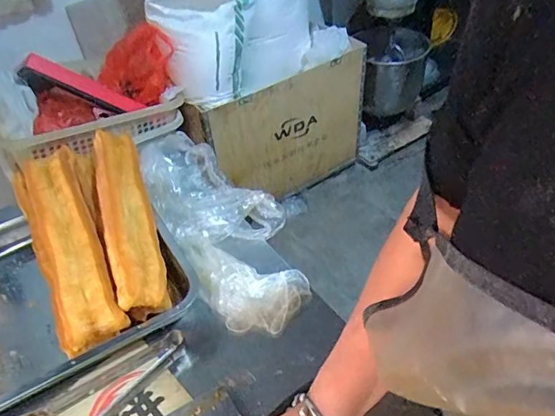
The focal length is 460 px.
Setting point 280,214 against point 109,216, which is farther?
point 280,214

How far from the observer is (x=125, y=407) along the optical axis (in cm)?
46.7

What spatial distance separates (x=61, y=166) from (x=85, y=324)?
229 millimetres

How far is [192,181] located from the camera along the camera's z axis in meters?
0.732

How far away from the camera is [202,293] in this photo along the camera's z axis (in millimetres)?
564

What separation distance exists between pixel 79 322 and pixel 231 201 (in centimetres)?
25.8

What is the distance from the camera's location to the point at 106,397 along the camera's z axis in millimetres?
479

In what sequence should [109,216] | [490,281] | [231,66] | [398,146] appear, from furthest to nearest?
[398,146]
[231,66]
[109,216]
[490,281]

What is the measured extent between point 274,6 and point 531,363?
150.6cm

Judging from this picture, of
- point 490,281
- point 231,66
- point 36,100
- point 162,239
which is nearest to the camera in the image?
point 490,281

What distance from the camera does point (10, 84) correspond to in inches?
46.40

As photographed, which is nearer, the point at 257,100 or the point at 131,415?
the point at 131,415

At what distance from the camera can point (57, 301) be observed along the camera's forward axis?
0.512 metres

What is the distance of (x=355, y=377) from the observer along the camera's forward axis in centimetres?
35.5

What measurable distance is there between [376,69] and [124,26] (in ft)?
3.327

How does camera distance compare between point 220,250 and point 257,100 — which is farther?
point 257,100

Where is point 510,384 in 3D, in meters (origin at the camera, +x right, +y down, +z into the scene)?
(0.113, 0.086, 0.219)

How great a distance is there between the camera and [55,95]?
46.67 inches

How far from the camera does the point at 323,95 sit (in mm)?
1659

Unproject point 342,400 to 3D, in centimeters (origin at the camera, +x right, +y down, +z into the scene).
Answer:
(5.1, 15.0, 35.1)

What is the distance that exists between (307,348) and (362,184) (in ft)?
4.813

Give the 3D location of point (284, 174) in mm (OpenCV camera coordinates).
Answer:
(26, -125, 1729)

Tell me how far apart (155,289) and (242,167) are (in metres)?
1.092
